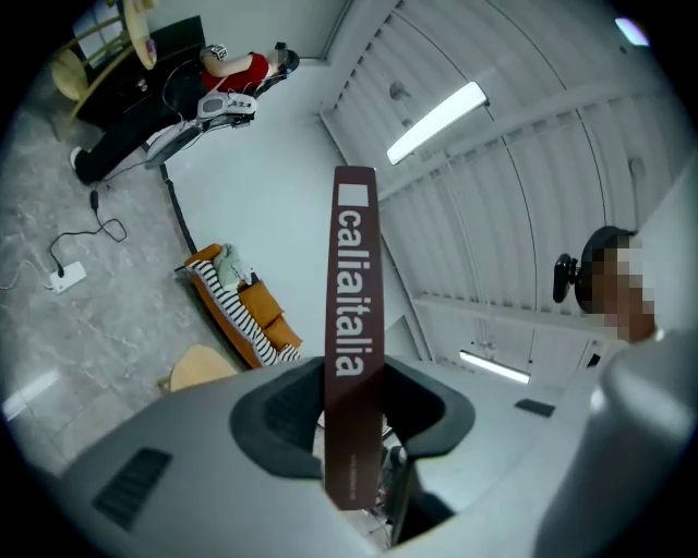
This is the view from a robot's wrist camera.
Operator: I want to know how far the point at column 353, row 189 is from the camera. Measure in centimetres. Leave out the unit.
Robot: 10.3
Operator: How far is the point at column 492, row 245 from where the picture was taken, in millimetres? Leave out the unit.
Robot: 1215
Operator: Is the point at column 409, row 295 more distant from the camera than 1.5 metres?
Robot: Yes.
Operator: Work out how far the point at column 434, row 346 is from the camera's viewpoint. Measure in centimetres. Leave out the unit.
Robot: 280.7
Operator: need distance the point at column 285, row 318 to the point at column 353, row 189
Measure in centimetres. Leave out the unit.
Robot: 198.1
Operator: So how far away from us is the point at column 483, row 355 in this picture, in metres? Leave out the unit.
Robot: 1.853
